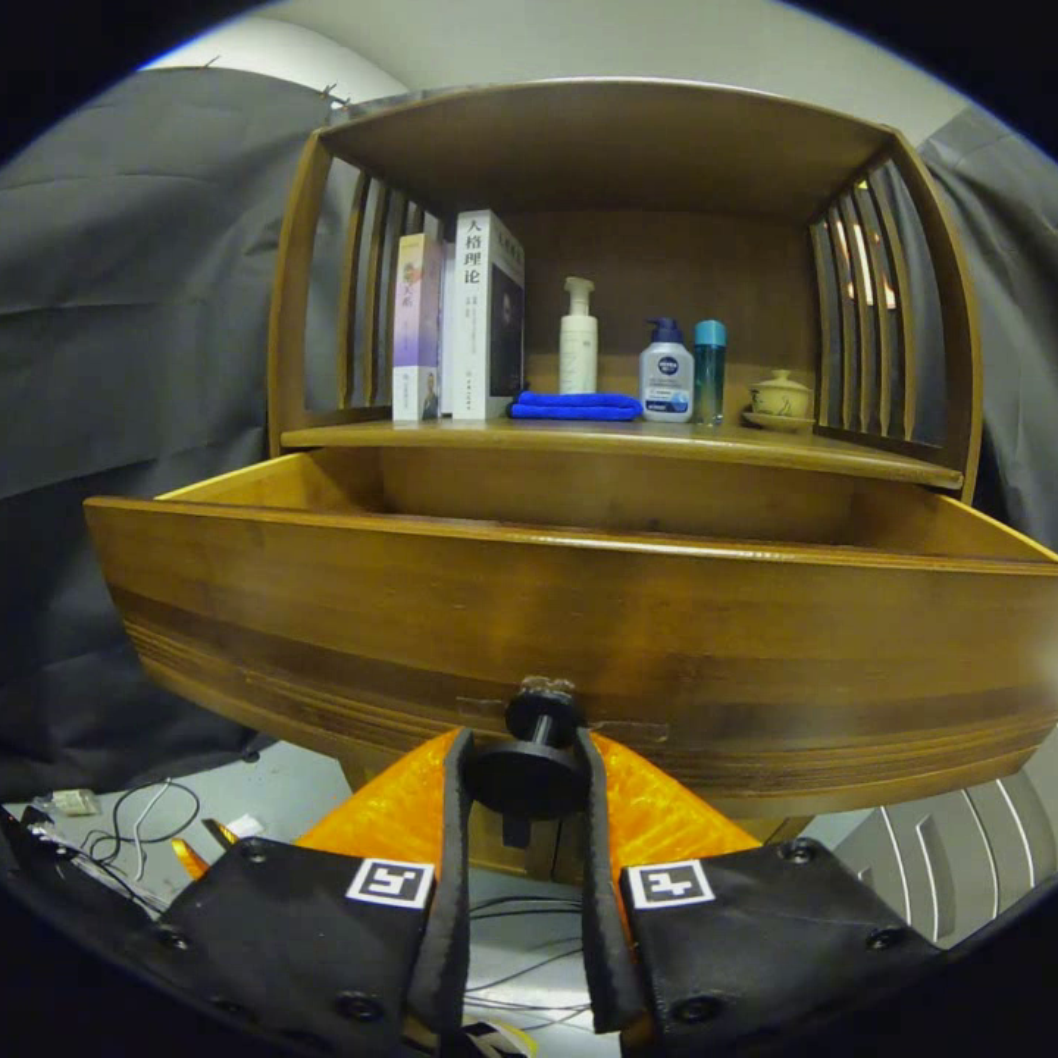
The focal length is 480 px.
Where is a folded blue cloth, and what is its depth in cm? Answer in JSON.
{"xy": [575, 400], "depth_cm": 47.1}
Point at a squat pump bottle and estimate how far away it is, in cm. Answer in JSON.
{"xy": [666, 375], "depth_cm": 48.4}
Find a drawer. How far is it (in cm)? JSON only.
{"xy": [598, 647], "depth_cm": 14.7}
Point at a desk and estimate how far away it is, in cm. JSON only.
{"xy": [833, 453], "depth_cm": 28.1}
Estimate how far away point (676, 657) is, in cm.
14.4
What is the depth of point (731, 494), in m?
0.392
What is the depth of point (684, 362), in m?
0.478
